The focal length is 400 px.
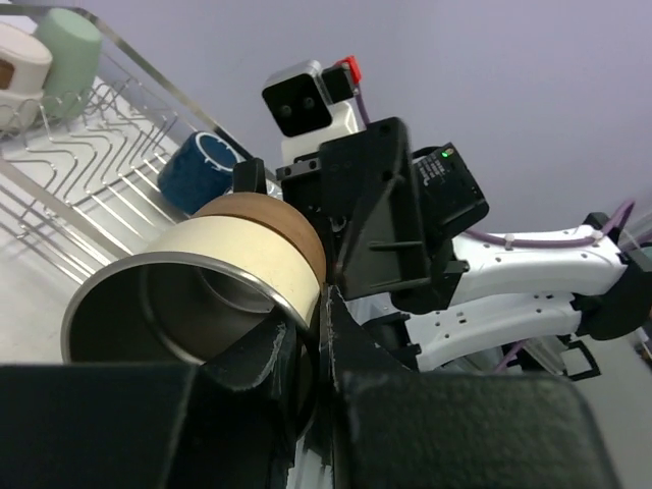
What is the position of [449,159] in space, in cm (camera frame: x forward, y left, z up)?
(30.1, -8.9, 6.7)

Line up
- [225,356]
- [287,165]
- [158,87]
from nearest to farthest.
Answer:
[225,356], [287,165], [158,87]

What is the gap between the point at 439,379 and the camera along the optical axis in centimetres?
3.3

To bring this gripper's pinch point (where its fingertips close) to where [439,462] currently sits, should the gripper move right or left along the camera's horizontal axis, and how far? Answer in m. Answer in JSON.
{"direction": "right", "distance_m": 0.016}

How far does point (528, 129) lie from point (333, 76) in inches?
19.63

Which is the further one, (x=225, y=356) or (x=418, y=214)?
(x=418, y=214)

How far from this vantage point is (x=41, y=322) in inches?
14.03

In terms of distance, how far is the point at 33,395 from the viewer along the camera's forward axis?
0.107 ft

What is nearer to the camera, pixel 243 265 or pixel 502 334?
pixel 243 265

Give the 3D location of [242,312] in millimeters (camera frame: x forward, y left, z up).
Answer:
(190, 43, -31)

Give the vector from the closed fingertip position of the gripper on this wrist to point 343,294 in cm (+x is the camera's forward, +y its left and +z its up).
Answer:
(3.1, -1.3, 0.3)

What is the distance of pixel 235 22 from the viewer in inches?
24.53

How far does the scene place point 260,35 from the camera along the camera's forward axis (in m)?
0.626

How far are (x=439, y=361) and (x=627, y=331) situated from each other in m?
0.202

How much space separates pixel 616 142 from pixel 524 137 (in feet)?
0.471

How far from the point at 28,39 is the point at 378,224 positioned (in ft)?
1.463

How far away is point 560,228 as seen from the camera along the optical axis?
28.12 inches

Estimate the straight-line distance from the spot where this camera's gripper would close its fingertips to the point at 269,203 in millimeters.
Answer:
46

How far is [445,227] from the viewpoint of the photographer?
31.8 cm

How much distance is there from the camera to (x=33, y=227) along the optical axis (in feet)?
1.323

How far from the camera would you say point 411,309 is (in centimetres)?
36.6

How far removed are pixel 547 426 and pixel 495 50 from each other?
2.235 feet

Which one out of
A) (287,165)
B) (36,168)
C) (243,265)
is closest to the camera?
(243,265)

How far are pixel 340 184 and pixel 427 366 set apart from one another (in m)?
0.318

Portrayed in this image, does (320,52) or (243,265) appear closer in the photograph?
(243,265)

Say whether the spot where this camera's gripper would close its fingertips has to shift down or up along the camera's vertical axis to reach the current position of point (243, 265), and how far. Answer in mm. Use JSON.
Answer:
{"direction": "up", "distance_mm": 19}

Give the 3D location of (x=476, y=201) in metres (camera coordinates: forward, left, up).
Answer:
(0.303, -0.110, 0.036)
